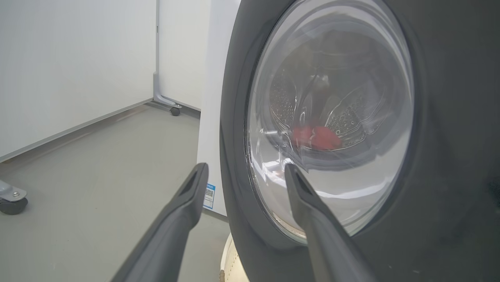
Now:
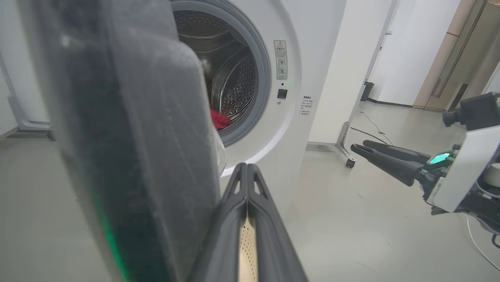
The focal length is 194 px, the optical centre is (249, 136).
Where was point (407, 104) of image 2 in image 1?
out of view
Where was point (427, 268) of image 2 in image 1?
out of view
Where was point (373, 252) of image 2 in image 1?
out of view
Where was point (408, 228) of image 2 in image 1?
out of view
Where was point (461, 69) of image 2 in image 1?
out of view
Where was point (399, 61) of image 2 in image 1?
out of view
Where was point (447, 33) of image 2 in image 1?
out of view
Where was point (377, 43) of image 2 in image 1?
out of view
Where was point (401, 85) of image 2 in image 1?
out of view
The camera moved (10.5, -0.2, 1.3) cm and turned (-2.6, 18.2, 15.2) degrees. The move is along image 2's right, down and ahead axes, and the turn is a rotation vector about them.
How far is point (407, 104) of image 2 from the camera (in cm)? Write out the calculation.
Same point in image 1: out of view, so can't triangulate
Estimated depth: about 310.4 cm
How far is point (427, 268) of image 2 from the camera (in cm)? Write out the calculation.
Same point in image 1: out of view, so can't triangulate
Estimated depth: about 58.7 cm
